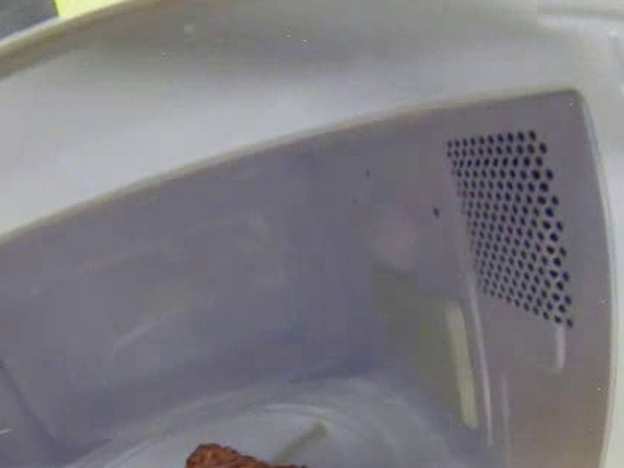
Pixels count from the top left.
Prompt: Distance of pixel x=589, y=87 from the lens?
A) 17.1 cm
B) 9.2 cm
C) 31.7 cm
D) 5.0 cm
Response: B) 9.2 cm

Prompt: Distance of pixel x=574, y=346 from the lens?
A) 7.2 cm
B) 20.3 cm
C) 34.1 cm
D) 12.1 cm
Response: D) 12.1 cm

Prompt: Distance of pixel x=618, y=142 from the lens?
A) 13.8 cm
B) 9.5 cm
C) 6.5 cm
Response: B) 9.5 cm

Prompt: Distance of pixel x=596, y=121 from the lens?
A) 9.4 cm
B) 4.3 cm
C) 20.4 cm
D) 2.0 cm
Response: A) 9.4 cm

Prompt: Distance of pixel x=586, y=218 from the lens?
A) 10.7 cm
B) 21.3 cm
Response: A) 10.7 cm

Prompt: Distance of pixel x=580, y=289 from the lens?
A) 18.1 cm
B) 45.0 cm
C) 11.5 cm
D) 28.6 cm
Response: C) 11.5 cm

